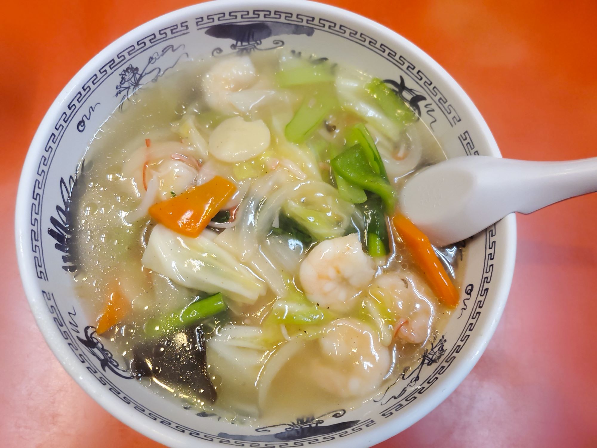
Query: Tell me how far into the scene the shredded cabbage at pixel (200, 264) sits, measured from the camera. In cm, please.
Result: 19.3 cm
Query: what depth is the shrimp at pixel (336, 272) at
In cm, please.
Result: 19.2 cm
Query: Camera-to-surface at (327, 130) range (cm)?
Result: 23.3 cm
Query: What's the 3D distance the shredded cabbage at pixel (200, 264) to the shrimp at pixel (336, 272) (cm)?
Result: 5.9 cm
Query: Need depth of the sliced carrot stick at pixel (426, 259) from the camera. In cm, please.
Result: 20.0 cm
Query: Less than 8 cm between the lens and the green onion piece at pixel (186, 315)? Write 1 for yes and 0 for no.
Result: 0
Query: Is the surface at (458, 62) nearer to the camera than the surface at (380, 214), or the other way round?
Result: the surface at (380, 214)
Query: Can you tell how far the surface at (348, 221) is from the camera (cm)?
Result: 21.3 cm
